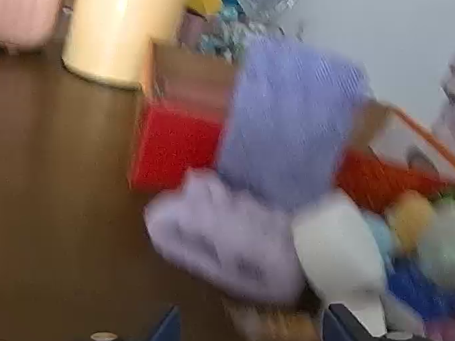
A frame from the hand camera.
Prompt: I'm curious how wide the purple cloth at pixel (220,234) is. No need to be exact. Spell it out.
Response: Six centimetres.

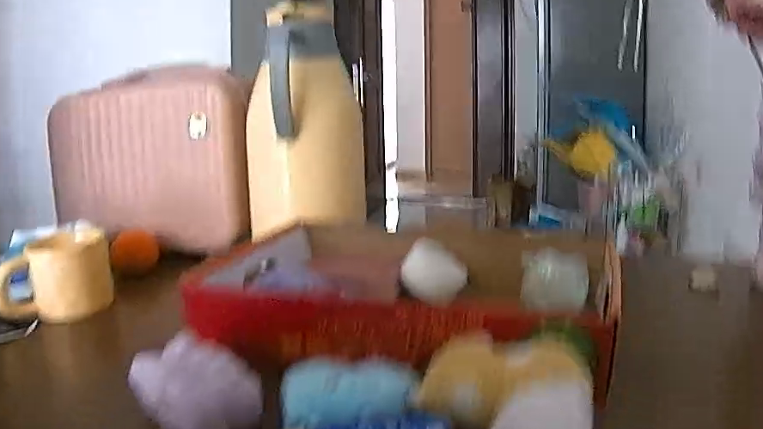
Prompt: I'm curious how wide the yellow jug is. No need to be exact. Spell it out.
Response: Thirteen centimetres.

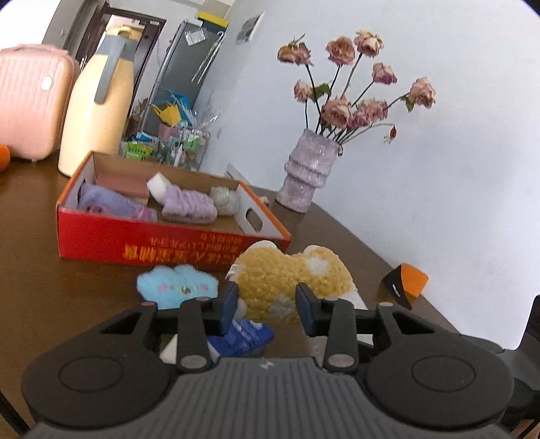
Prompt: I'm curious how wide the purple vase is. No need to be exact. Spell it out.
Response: Thirteen centimetres.

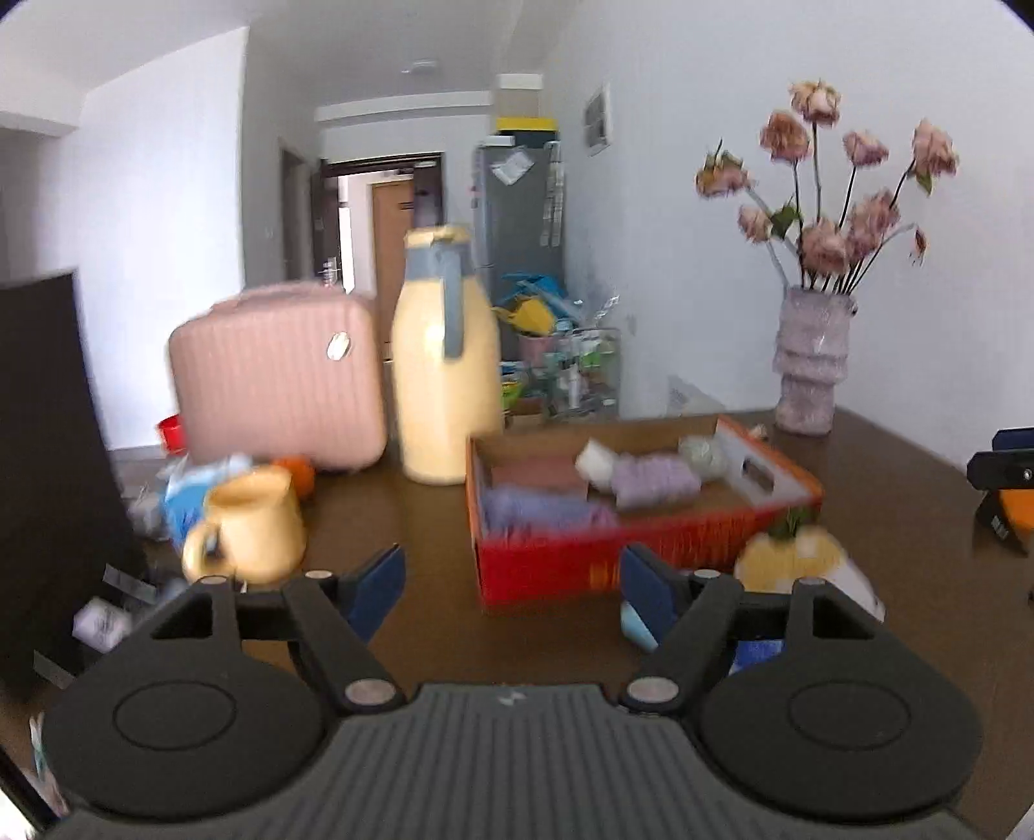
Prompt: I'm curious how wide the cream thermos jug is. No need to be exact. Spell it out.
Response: Thirteen centimetres.

